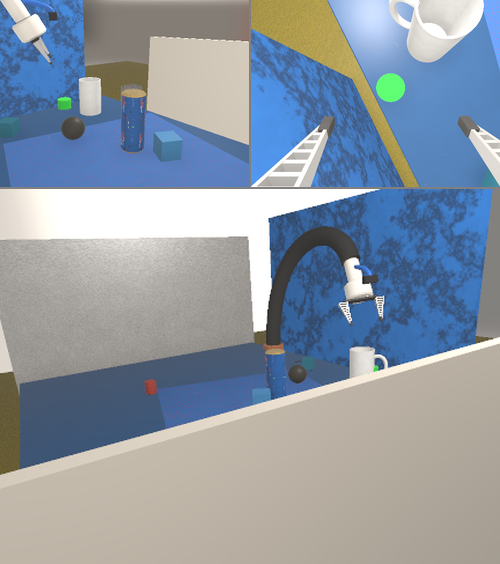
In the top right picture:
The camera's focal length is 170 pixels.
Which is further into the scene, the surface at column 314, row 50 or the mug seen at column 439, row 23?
surface at column 314, row 50
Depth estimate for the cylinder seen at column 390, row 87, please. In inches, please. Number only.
9.8
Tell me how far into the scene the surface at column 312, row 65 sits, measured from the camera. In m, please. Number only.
0.489
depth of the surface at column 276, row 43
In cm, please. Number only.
35.1
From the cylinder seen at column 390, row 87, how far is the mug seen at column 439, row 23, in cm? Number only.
13.0
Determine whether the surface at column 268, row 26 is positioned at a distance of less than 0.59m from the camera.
No
